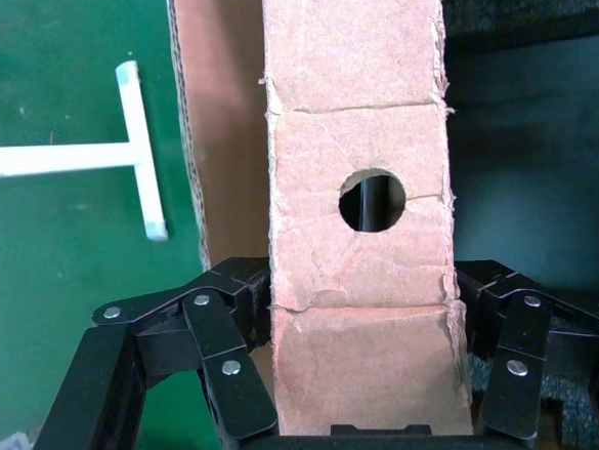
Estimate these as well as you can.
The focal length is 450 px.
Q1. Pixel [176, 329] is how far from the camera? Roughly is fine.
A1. 0.11m

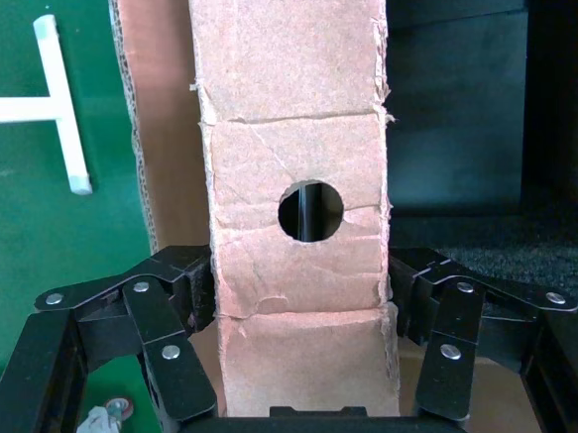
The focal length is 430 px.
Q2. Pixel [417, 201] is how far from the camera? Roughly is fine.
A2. 0.44m

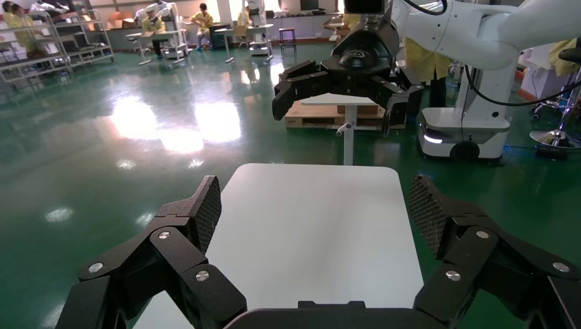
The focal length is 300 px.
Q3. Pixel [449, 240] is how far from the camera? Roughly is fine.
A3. 0.12m

